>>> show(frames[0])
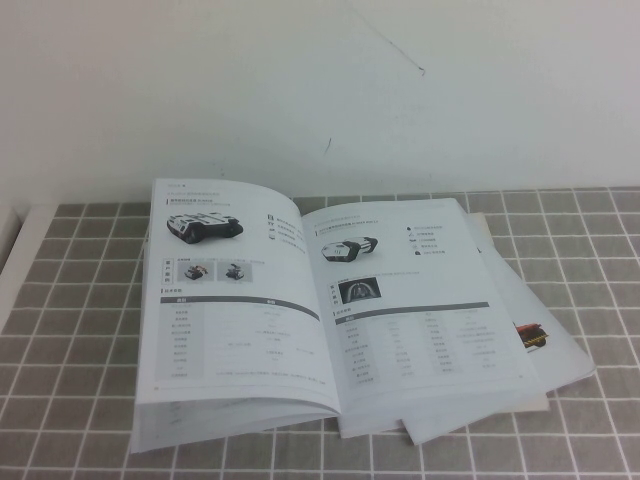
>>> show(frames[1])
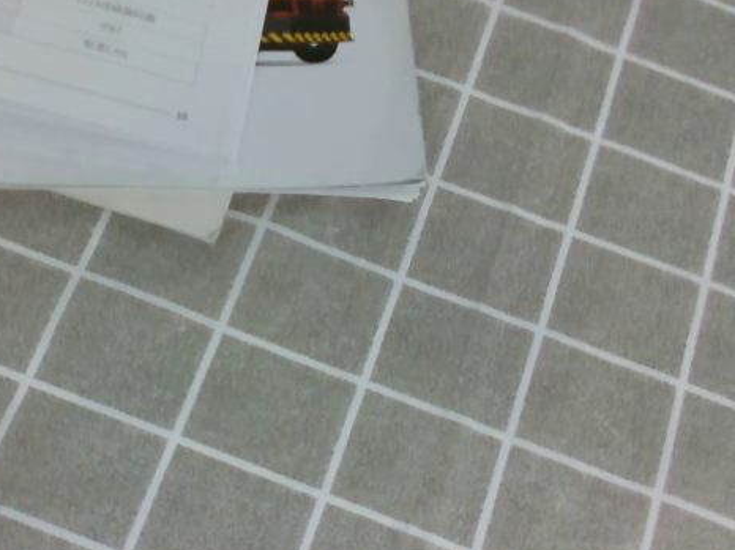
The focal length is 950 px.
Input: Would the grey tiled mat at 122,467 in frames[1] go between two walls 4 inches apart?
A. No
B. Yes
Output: B
